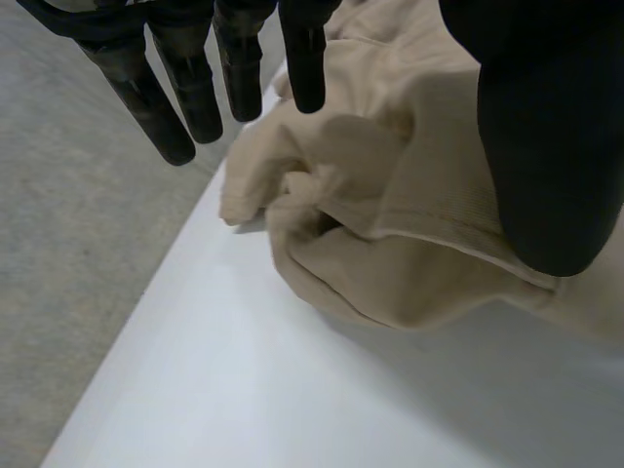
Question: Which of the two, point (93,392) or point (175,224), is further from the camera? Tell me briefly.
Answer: Point (175,224), I'd say.

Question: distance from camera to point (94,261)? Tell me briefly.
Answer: Looks like 0.573 meters.

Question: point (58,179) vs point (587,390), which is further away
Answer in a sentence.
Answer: That's point (58,179).

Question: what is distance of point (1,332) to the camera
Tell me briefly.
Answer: 0.509 meters, roughly.

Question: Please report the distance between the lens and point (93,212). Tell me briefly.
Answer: Estimated at 0.565 meters.

